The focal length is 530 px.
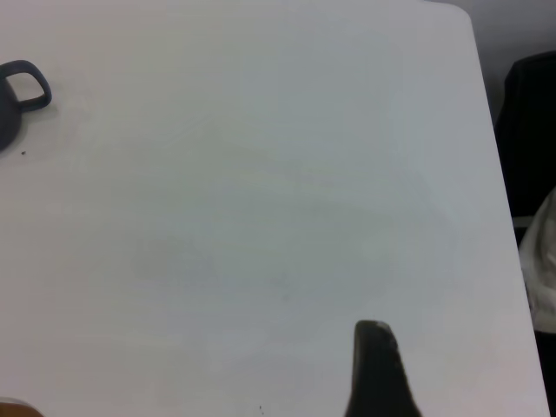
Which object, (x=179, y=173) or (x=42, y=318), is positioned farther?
(x=179, y=173)

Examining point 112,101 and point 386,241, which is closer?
point 386,241

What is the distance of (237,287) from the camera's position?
47.9cm

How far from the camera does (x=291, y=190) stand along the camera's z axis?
21.06 inches

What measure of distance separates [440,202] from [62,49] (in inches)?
17.85

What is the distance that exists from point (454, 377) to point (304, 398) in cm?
13.0

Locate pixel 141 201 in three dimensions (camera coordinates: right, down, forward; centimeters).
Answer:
(-12.9, -1.2, 51.7)

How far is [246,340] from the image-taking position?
45.5cm

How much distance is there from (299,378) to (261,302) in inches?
2.87

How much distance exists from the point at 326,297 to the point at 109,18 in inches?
16.83

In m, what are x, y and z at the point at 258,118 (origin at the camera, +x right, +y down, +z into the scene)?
(-0.016, -0.104, 0.579)

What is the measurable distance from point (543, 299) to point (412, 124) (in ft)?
0.91

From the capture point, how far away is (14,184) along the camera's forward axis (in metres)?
0.52

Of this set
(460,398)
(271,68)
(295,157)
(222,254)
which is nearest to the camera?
(460,398)

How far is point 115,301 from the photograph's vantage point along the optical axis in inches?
18.33

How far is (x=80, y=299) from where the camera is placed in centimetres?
46.5

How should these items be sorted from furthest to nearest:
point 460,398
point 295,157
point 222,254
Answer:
point 295,157 > point 222,254 > point 460,398

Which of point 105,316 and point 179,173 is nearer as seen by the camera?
point 105,316

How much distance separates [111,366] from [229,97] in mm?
310

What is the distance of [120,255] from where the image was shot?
48.8 centimetres

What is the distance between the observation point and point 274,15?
0.67m

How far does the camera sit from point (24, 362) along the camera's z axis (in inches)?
17.14

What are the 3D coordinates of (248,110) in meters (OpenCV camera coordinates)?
(-0.028, -0.113, 0.584)
